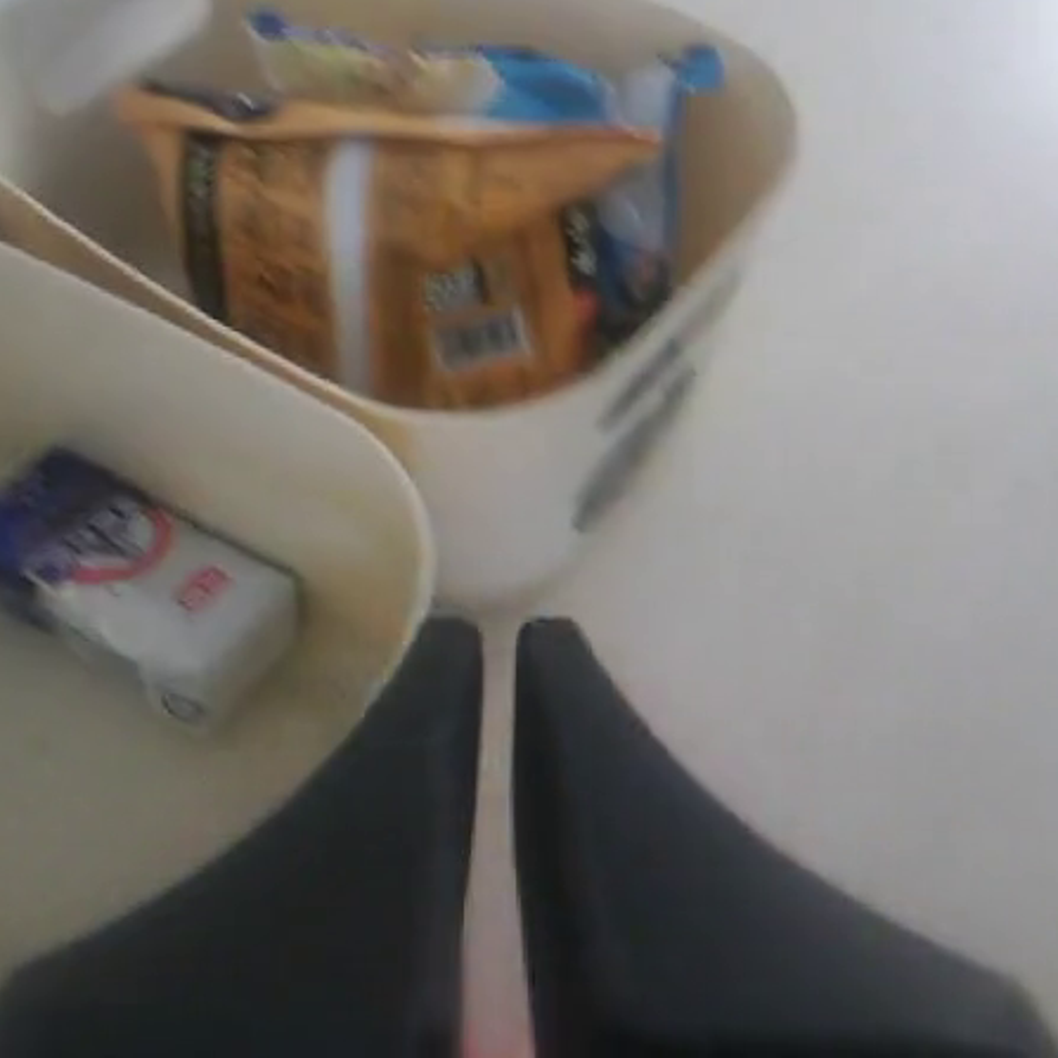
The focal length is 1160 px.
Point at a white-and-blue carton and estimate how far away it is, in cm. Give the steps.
Pixel: (128, 578)
Opposite edges: (79, 648), (170, 509)
Size in pixels = √((170 − 79)² + (648 − 509)²) = 166 px
True size ≈ 5.1 cm
Distance = focal length × true size ÷ size in pixels = 1160 × 5.1 ÷ 166 = 35.6 cm
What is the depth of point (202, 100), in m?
0.34
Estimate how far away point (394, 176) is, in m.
0.33
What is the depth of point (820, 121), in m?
0.54
